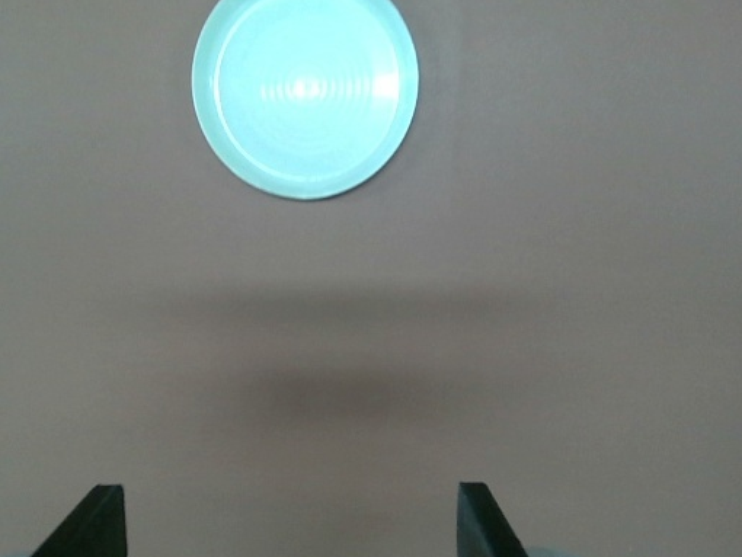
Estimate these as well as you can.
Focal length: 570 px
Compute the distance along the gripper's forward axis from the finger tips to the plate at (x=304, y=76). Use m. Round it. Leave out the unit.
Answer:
0.32
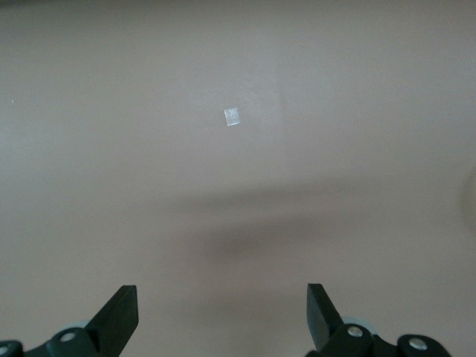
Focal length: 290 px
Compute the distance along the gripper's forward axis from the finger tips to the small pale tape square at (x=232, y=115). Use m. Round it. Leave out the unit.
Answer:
0.39
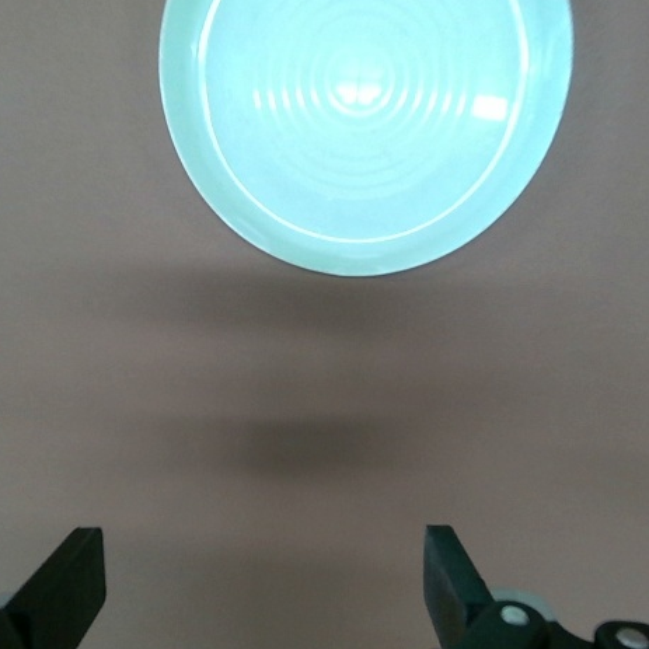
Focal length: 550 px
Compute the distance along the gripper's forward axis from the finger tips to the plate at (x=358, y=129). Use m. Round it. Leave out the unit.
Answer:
0.11
